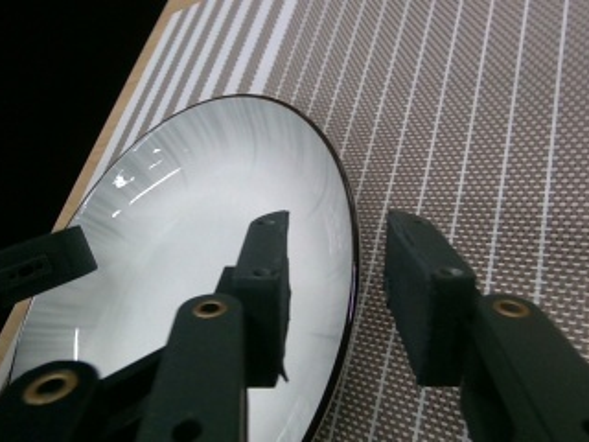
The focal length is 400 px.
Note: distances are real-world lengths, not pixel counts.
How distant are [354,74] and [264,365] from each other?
5.84 inches

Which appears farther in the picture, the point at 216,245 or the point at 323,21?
the point at 323,21

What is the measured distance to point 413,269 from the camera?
79 millimetres

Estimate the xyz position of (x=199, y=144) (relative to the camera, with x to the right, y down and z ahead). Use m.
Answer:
(-0.046, -0.037, 0.197)

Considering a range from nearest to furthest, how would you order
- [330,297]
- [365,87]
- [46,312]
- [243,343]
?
[243,343] < [330,297] < [365,87] < [46,312]

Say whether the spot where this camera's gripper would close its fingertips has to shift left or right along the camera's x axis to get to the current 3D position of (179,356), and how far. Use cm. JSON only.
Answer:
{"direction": "left", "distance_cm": 2.9}

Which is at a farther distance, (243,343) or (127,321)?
(127,321)

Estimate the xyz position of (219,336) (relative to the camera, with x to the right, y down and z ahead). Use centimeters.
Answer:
(-1.2, 1.8, 6.4)

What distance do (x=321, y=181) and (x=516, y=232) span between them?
2.56 inches

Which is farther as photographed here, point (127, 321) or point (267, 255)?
point (127, 321)

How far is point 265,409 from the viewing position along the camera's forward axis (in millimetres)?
136

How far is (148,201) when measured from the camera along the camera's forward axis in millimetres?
213

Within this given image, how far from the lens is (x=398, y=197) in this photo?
145 millimetres

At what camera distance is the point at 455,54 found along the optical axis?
0.515 ft

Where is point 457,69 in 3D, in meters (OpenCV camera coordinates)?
(0.063, -0.059, 0.153)

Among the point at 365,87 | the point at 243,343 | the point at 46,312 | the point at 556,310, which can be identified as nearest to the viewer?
the point at 243,343

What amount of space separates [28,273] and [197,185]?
0.083 meters

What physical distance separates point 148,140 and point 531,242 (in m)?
0.175

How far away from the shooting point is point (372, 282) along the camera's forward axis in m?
0.137

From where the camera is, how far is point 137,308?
8.01 inches

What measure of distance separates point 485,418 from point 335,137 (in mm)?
130

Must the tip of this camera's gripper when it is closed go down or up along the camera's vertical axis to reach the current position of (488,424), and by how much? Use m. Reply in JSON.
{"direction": "down", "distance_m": 0.027}

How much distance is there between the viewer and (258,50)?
0.241m

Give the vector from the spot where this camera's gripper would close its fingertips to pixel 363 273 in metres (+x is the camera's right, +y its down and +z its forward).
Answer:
(0.013, 0.012, 0.028)

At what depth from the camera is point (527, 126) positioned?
0.128m

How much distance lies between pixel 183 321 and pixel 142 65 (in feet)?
1.059

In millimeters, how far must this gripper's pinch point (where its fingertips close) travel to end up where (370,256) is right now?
33
